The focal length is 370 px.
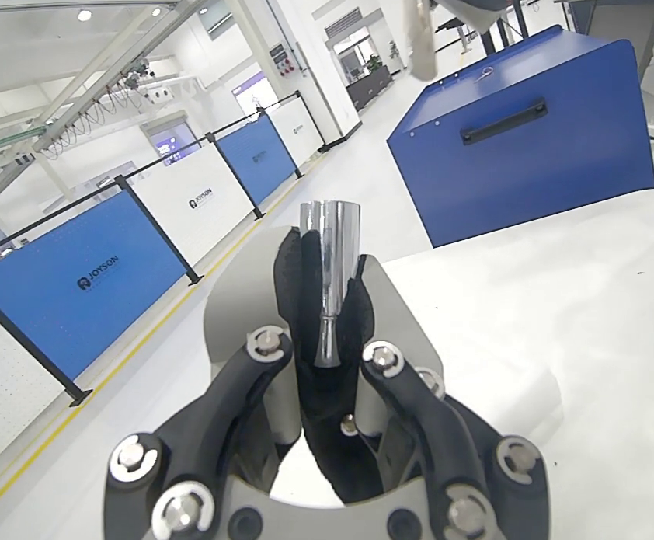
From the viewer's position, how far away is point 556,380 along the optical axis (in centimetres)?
36.8

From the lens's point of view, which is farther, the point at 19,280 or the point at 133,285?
the point at 133,285

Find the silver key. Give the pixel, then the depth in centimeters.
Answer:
(339, 258), 11.5 centimeters

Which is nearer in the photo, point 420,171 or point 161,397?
point 420,171

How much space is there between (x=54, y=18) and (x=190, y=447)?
6.881 meters

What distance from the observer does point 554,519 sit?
0.269 metres

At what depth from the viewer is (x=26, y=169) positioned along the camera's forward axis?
4.961 m

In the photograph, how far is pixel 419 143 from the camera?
2.291ft

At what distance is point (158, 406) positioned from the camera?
2007mm

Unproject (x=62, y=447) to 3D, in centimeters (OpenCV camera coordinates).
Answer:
(-158.4, 106.5, 216.3)

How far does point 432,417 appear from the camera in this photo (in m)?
0.076

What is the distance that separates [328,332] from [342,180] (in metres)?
4.300

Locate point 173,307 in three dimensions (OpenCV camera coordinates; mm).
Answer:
(-1416, 344, 3430)

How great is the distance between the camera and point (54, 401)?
8.592 feet

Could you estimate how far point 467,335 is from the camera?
1.589ft

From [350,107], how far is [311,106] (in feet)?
2.377

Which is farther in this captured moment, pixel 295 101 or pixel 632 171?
pixel 295 101

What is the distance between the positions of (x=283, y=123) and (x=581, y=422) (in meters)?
5.602
